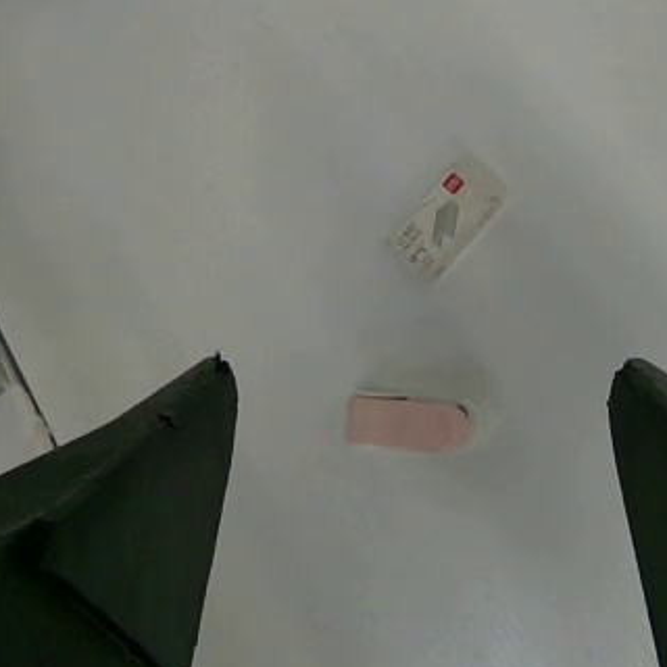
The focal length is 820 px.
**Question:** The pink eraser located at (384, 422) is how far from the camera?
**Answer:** roughly 15.1 inches

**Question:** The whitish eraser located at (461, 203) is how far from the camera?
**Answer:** roughly 16.0 inches

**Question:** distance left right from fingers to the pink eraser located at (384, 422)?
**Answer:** left: 0.8 inches

